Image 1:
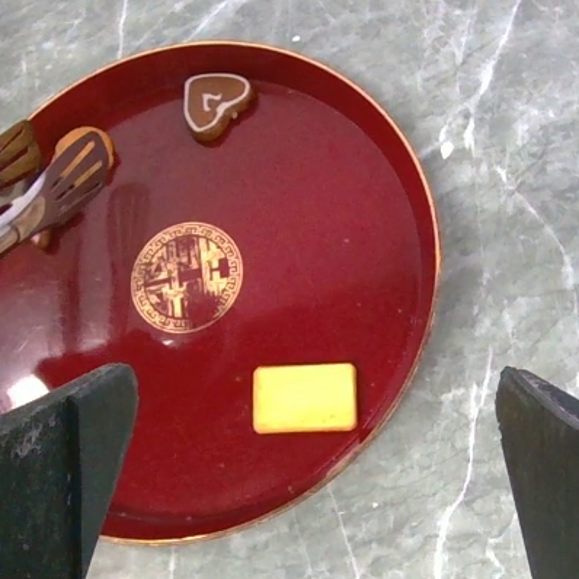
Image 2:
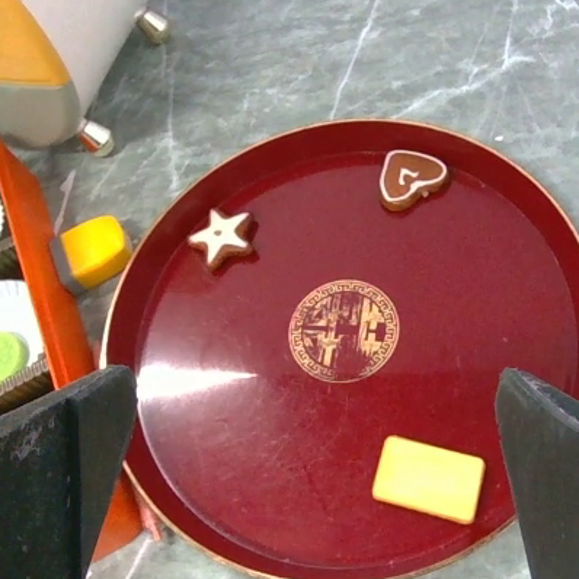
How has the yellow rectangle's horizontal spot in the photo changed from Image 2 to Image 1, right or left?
left
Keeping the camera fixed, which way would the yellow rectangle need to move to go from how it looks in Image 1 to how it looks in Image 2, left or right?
right
